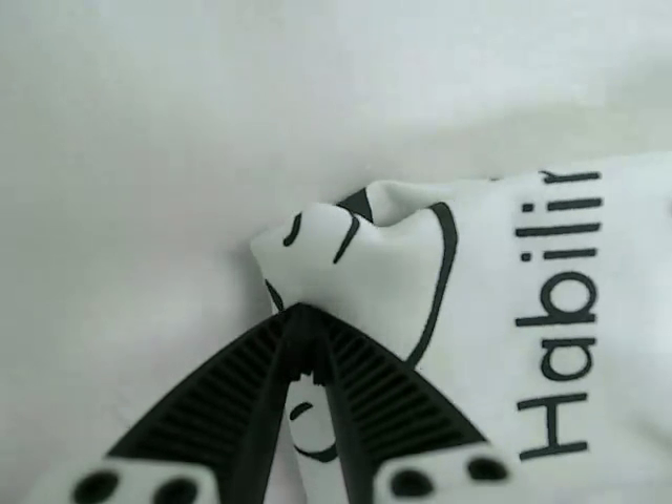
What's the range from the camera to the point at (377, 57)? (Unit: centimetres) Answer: 12.8 cm
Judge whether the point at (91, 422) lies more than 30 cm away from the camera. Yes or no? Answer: No
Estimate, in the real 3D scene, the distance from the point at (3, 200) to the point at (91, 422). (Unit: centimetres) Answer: 7.9 cm
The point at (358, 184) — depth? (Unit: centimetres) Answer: 13.9 cm
